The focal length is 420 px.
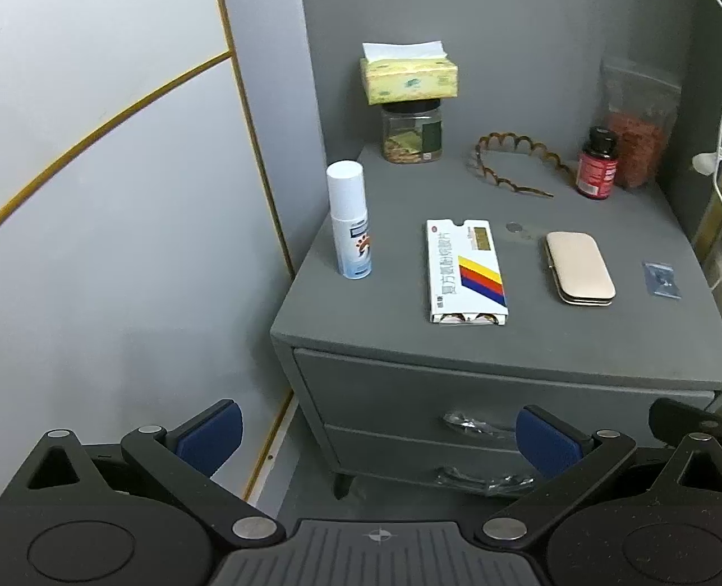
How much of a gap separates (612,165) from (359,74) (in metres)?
0.440

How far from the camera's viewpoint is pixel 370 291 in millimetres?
504

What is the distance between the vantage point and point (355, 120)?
0.741 metres

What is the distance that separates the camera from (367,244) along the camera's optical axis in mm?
509

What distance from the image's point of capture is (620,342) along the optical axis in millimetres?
415

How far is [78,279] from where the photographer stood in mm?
363

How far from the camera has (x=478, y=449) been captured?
0.581 meters

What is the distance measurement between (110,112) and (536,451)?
458 millimetres

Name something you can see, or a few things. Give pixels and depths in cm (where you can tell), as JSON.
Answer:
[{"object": "small blue packet", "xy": [662, 278], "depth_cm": 47.1}, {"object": "brown headband", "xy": [480, 148], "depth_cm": 70.1}, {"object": "tissue box", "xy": [409, 75], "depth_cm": 58.9}, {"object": "jar", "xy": [412, 134], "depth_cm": 66.1}, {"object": "clear handle", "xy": [470, 423]}, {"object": "red pill bottle", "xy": [597, 165], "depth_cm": 57.0}]

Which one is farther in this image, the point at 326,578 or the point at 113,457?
the point at 113,457

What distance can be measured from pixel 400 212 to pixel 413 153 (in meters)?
0.144

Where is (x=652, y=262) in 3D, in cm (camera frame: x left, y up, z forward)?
(-39.7, 4.8, 49.2)

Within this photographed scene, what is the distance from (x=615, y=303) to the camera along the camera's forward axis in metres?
0.452

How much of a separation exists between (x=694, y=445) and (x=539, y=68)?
68.9 centimetres

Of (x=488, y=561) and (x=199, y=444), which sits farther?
(x=199, y=444)

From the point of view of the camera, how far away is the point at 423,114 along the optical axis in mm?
642

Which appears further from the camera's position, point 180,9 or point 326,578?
point 180,9

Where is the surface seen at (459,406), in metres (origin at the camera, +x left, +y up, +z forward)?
(-0.121, -0.139, 0.509)
